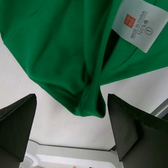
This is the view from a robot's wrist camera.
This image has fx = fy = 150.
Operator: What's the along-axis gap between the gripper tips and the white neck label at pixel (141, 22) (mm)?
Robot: 8
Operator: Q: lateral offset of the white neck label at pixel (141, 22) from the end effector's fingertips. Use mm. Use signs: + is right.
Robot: 47
